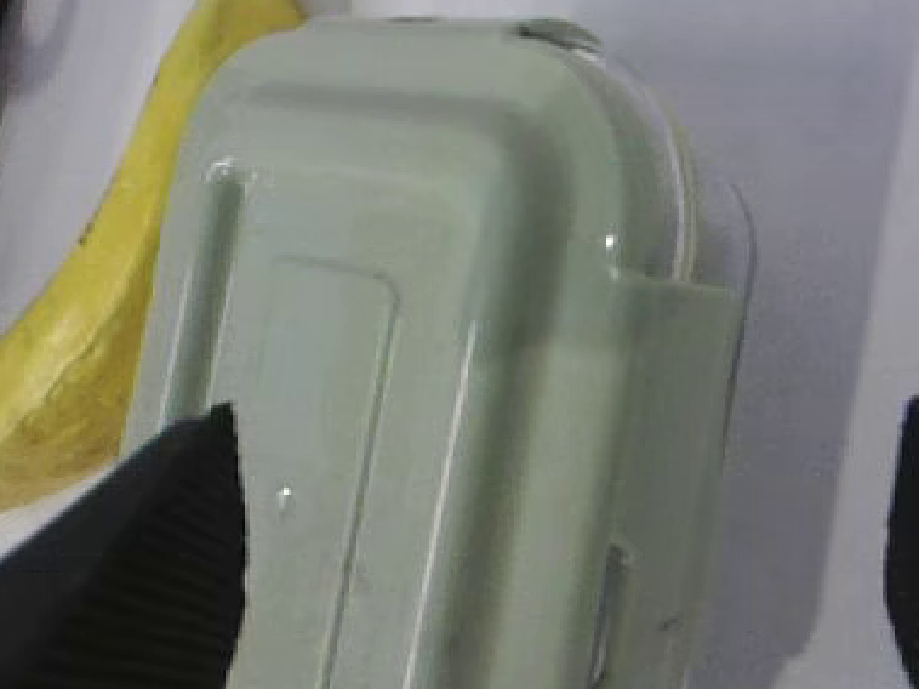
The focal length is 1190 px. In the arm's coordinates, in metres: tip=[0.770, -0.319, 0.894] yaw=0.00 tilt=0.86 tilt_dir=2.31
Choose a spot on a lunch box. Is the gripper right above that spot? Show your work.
Lunch box: pixel (447, 428)
Spot straight below the gripper: (865, 468)
Error right in the picture ≈ -0.031 m
Error up in the picture ≈ 0.007 m
Picture right, in the arm's axes = (cos(yaw), sin(yaw)) = (cos(0.00), sin(0.00)) = (1.000, 0.000)
Picture up, in the arm's axes = (-sin(yaw), cos(yaw)) = (0.000, 1.000)
Move = error right × picture right + error up × picture up = -0.031 × (1.000, 0.000) + 0.007 × (0.000, 1.000) = (-0.031, 0.007) m
Target = tip + move = (0.770, -0.319) + (-0.031, 0.007) = (0.739, -0.312) m
Distance to move = √((-0.031)² + 0.007²) = 0.032 m
Lined up (within 0.02 m)? 0.032 ≥ 0.02, so no
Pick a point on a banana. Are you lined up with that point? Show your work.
Banana: pixel (107, 306)
Spot straight below the gripper: (865, 468)
Error right in the picture ≈ -0.154 m
Error up in the picture ≈ 0.034 m
Picture right, in the arm's axes = (cos(yaw), sin(yaw)) = (cos(0.00), sin(0.00)) = (1.000, 0.000)
Picture up, in the arm's axes = (-sin(yaw), cos(yaw)) = (0.000, 1.000)
Move = error right × picture right + error up × picture up = -0.154 × (1.000, 0.000) + 0.034 × (0.000, 1.000) = (-0.154, 0.034) m
Target = tip + move = (0.770, -0.319) + (-0.154, 0.034) = (0.616, -0.285) m
Distance to move = √((-0.154)² + 0.034²) = 0.158 m
Lined up (within 0.02 m)? 0.158 ≥ 0.02, so no
